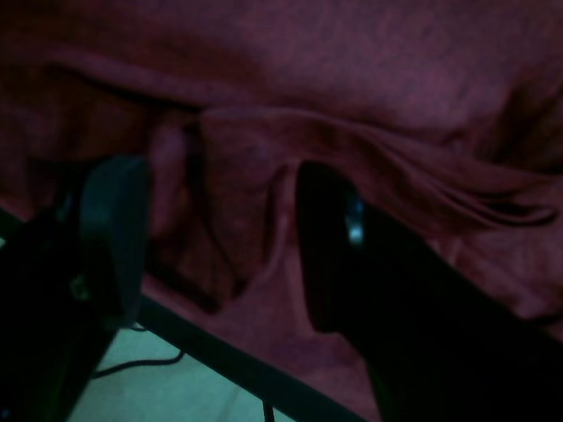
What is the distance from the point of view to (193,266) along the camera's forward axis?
0.510ft

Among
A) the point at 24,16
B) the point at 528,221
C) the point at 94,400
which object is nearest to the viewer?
the point at 24,16

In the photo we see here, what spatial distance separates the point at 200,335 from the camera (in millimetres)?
164

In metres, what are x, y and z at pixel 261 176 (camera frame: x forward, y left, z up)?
(0.149, 0.008, 0.013)

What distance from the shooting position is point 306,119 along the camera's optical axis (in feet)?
0.49

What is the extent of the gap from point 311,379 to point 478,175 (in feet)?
0.35

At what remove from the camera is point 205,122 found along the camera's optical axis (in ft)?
0.46

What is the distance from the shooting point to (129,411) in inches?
38.39

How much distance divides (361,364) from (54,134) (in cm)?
15.7

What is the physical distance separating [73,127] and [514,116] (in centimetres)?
16.3

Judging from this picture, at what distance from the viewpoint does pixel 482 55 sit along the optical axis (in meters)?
0.15

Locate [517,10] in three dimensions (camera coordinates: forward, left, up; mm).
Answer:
(152, -80, 69)

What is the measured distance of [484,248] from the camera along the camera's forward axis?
0.17 metres

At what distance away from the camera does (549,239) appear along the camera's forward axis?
17.7cm

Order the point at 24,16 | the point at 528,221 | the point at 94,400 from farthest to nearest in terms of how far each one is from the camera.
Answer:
the point at 94,400 → the point at 528,221 → the point at 24,16

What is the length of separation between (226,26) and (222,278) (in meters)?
0.09

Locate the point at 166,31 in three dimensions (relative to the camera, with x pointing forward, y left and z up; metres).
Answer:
(0.132, 0.040, 0.062)

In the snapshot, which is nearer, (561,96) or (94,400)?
(561,96)

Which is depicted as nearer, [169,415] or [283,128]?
[283,128]

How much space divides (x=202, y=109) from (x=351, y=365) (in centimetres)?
12.5

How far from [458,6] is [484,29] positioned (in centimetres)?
1.2

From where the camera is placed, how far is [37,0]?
0.12 metres
